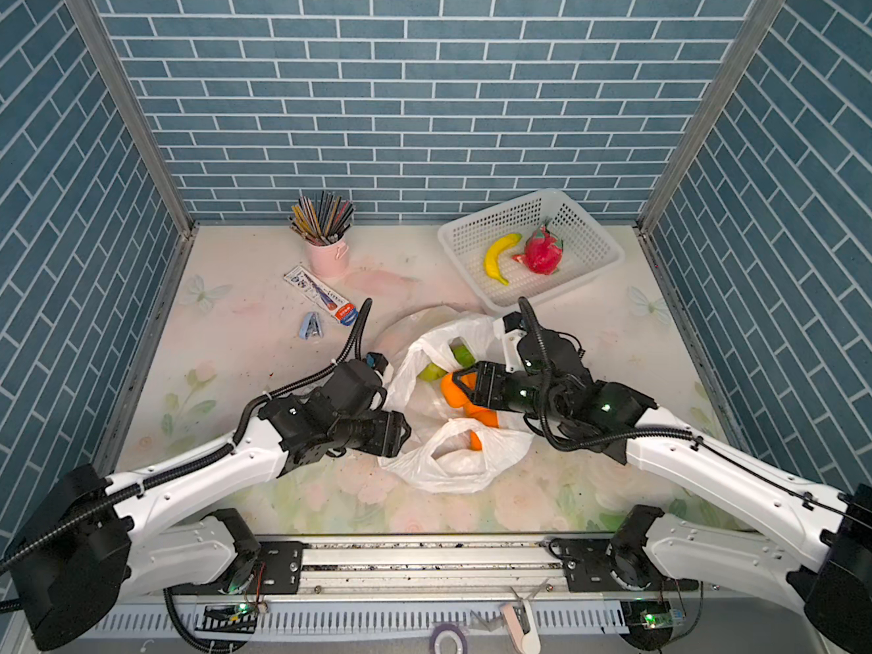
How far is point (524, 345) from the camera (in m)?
0.629
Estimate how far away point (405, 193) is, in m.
1.198
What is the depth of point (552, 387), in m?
0.607
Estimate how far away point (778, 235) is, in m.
0.846
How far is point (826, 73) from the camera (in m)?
0.752
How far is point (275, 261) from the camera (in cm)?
116.4
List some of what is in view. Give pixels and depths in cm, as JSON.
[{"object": "coloured pencils bunch", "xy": [324, 218], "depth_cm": 107.4}, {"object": "pink pencil cup", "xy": [329, 262], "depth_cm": 109.1}]
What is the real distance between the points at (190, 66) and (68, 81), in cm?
20.9
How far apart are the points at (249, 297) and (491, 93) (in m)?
0.680
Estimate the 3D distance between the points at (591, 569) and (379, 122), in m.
0.899
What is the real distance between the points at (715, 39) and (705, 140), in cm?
21.5
